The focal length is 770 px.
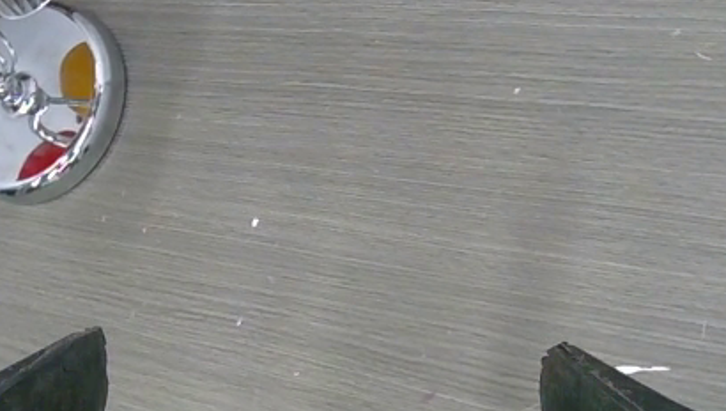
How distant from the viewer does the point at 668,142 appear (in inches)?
16.07

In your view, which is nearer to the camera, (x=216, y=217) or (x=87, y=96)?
(x=216, y=217)

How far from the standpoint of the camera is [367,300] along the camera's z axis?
441 millimetres

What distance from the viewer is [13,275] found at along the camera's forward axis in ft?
1.730

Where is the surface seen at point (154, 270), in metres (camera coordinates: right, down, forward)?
(-0.136, 0.042, 0.491)

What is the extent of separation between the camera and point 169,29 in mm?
531

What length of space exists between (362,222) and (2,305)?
0.270 meters

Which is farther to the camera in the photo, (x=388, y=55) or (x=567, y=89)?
(x=388, y=55)

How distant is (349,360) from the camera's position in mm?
436

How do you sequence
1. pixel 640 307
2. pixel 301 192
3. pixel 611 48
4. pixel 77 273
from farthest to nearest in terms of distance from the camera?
pixel 77 273
pixel 301 192
pixel 611 48
pixel 640 307

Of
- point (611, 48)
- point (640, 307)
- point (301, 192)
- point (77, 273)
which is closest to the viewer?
point (640, 307)

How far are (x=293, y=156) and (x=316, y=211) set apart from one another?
4.0 cm

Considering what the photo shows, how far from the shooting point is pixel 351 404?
429mm

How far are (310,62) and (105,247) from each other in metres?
0.184

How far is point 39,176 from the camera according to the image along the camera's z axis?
1.721 feet

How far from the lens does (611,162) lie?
1.362 feet

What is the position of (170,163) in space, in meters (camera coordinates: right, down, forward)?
(-0.128, -0.027, 0.506)

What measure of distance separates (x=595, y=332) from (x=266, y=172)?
0.713 ft

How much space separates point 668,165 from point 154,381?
0.326 m

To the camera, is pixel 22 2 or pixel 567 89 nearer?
pixel 22 2

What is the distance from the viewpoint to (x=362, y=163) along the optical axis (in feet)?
1.513

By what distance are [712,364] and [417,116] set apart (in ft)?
0.681

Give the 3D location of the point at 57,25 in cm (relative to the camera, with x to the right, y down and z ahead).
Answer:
(-21.4, -12.5, 53.5)
